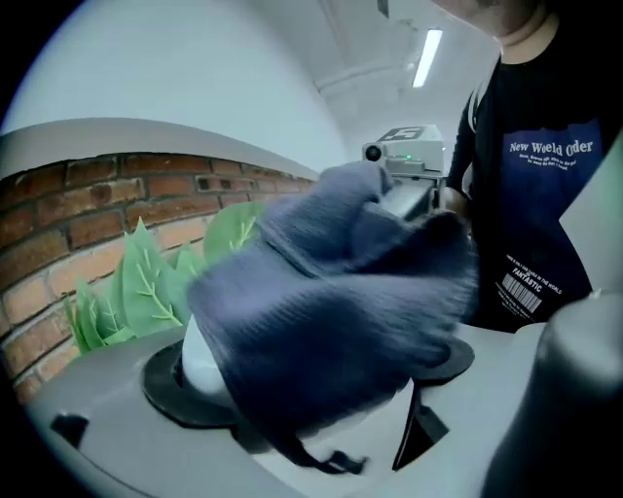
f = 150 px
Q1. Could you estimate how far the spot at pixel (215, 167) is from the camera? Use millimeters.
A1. 369 millimeters

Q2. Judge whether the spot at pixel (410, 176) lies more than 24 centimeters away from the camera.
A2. No

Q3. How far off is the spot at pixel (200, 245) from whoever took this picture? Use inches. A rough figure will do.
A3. 12 inches

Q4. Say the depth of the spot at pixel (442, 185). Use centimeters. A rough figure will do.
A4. 13 centimeters

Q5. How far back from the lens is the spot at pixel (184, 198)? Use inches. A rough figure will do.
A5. 11 inches

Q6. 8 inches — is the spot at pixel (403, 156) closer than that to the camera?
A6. Yes

